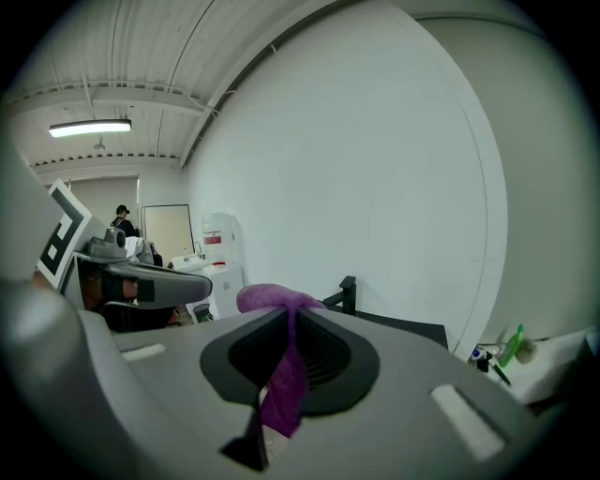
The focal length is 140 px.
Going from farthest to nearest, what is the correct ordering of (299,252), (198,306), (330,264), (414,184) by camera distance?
1. (198,306)
2. (299,252)
3. (330,264)
4. (414,184)

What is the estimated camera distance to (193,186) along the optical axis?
85.80 inches

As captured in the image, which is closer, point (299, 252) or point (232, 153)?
point (299, 252)

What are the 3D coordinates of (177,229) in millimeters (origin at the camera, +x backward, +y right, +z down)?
(-2509, -2663, -196)

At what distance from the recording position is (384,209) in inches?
20.41

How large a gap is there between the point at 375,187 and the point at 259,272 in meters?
0.994

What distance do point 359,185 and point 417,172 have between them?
24.1 cm

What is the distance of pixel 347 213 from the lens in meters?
0.617

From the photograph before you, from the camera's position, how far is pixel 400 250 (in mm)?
500

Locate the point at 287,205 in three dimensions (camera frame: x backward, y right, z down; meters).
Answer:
(-0.832, -0.078, -0.194)

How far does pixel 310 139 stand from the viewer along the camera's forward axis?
0.669 meters

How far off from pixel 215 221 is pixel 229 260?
1.241ft

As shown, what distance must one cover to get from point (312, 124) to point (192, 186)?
2686 millimetres

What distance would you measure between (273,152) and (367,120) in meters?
0.601

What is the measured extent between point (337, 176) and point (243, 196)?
82.5 cm

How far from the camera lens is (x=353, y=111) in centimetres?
50.8

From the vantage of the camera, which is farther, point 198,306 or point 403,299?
point 198,306

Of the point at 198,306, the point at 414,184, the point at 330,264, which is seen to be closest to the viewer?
the point at 414,184

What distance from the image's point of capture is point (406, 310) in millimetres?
498

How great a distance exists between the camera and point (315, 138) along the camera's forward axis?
25.64 inches

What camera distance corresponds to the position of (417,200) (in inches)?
17.21

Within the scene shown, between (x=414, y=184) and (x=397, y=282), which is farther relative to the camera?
(x=397, y=282)

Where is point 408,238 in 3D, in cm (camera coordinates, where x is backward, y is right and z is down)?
(-47.7, 42.3, 0.1)
